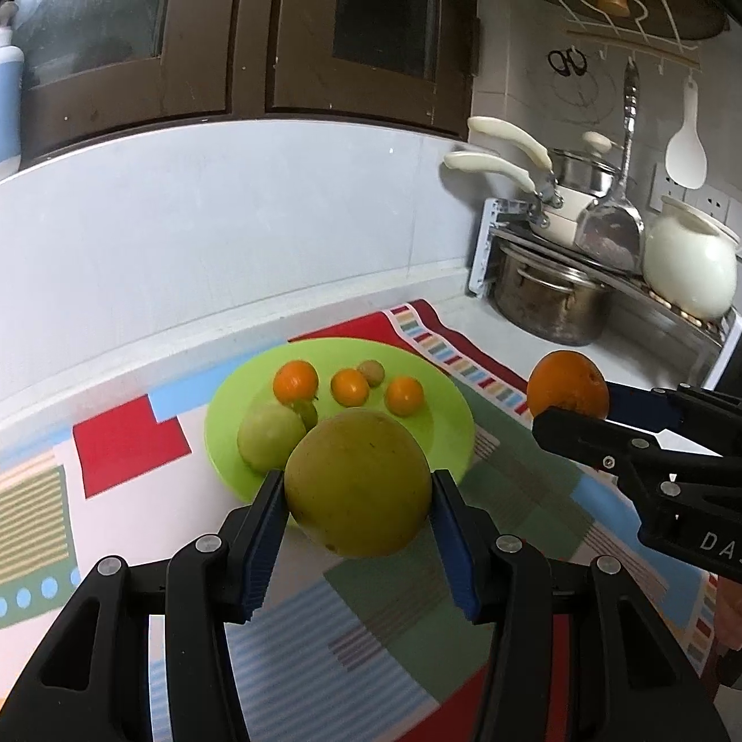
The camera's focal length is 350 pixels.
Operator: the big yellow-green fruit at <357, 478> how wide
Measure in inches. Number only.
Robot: 1.7
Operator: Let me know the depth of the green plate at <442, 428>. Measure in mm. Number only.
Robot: 284
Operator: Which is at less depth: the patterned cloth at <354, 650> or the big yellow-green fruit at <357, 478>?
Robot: big yellow-green fruit
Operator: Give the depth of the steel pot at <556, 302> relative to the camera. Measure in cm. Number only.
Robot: 41.2
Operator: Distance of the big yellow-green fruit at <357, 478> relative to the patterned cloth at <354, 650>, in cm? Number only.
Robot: 13.7
